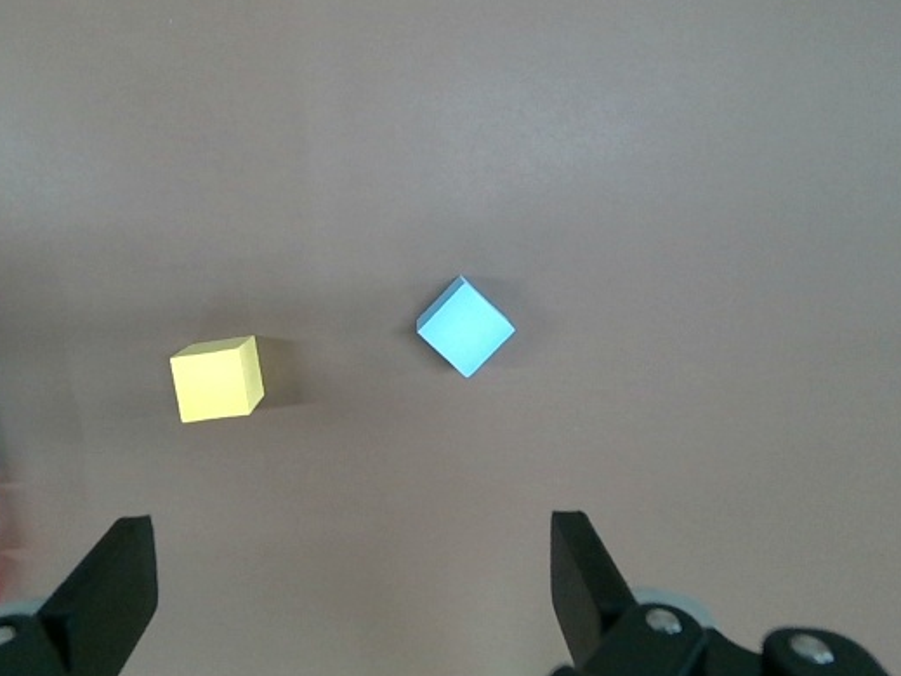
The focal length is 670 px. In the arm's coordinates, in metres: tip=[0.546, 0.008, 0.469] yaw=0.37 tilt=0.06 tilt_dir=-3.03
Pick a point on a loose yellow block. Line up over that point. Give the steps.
Loose yellow block: at (217, 381)
Where the gripper would land: (411, 293)
Offset right in the image ≈ -0.168 m
Offset up in the image ≈ -0.068 m
Image right, in the arm's axes = (cos(yaw), sin(yaw)) = (cos(0.37), sin(0.37)) = (0.932, 0.362)
Image up, in the arm's axes = (-sin(yaw), cos(yaw)) = (-0.362, 0.932)
Move = offset right × image right + offset up × image up = -0.168 × (0.932, 0.362) + (-0.068) × (-0.362, 0.932) = (-0.132, -0.124) m
Goal = tip + move = (0.546, 0.008) + (-0.132, -0.124) = (0.414, -0.116) m
Distance to move = √((-0.132)² + (-0.124)²) = 0.181 m
Lined up to begin with (within 0.02 m)? 0.181 ≥ 0.02, so no
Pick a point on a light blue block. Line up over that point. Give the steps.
Light blue block: at (462, 329)
Where the gripper would land: (411, 293)
Offset right in the image ≈ 0.046 m
Offset up in the image ≈ -0.024 m
Image right, in the arm's axes = (cos(yaw), sin(yaw)) = (cos(0.37), sin(0.37)) = (0.932, 0.362)
Image up, in the arm's axes = (-sin(yaw), cos(yaw)) = (-0.362, 0.932)
Move = offset right × image right + offset up × image up = 0.046 × (0.932, 0.362) + (-0.024) × (-0.362, 0.932) = (0.052, -0.006) m
Goal = tip + move = (0.546, 0.008) + (0.052, -0.006) = (0.598, 0.002) m
Distance to move = √(0.052² + (-0.006)²) = 0.052 m
Lined up to begin with (within 0.02 m)? 0.052 ≥ 0.02, so no
